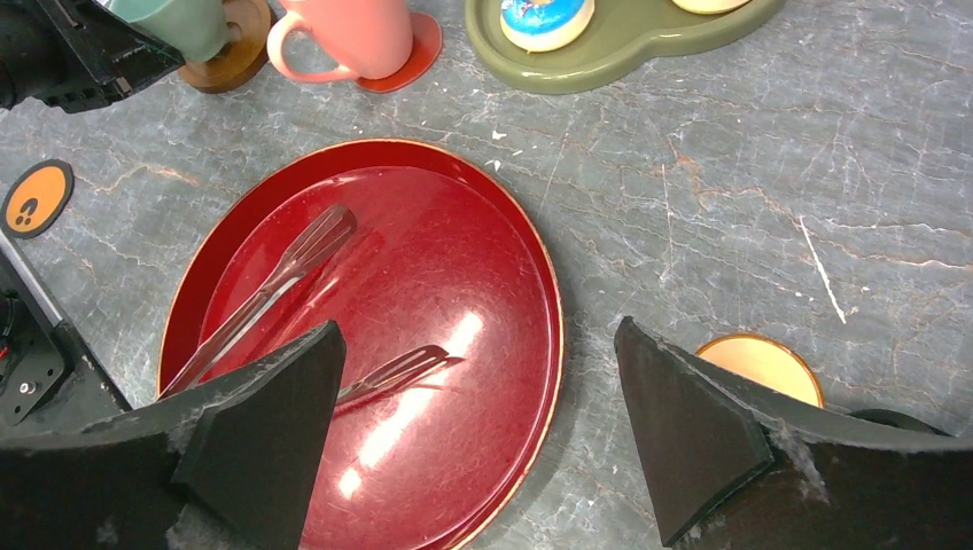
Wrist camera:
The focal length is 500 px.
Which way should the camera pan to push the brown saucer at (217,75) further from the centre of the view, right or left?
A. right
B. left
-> A
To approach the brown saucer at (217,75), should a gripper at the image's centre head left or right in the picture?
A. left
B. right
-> A
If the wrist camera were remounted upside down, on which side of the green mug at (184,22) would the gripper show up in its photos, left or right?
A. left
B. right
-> A
